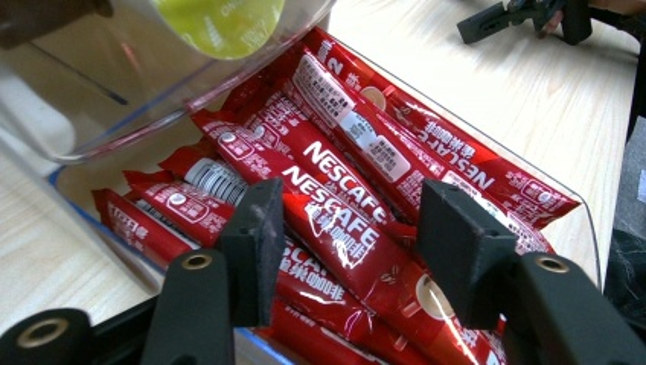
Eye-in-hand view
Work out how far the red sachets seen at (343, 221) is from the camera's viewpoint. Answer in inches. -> around 4.3 inches
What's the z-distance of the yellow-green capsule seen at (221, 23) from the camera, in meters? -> around 0.083 meters
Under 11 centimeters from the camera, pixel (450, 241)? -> yes
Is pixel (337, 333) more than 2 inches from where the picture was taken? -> yes
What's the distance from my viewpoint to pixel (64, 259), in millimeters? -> around 158 millimeters
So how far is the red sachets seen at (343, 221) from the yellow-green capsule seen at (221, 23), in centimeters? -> around 6.7 centimeters
